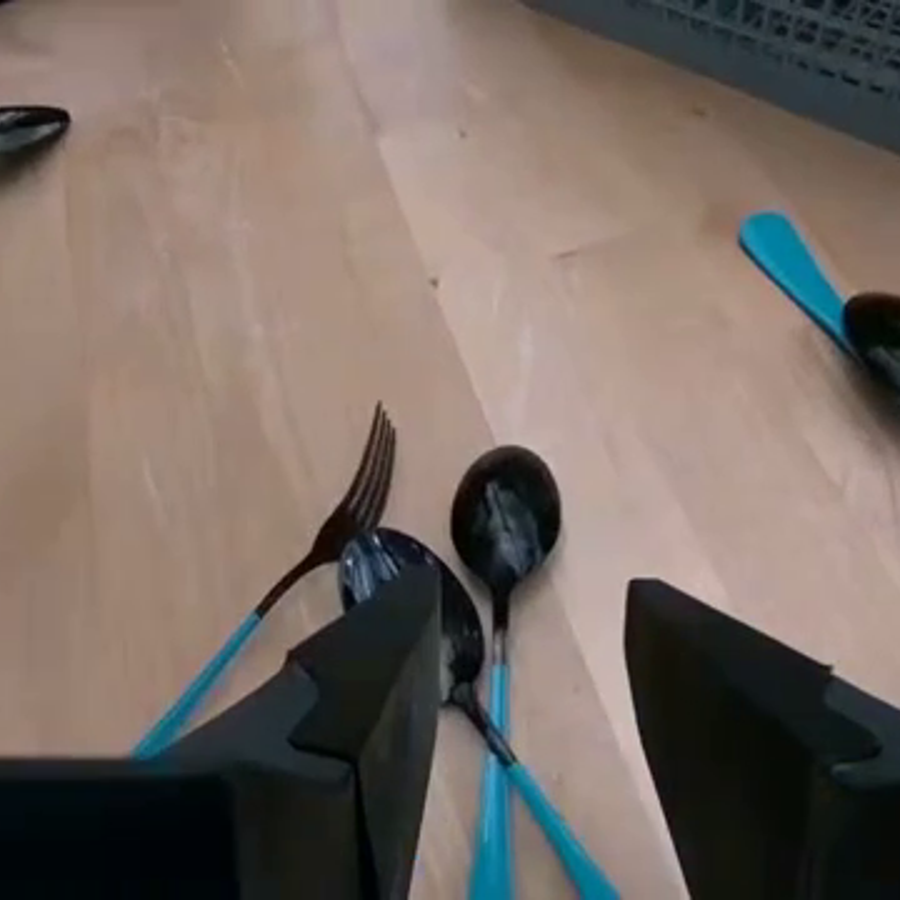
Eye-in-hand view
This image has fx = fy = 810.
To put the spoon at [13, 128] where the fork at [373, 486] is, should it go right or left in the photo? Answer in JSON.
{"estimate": "right"}
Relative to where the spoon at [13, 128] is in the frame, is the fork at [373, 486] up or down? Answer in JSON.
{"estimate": "down"}
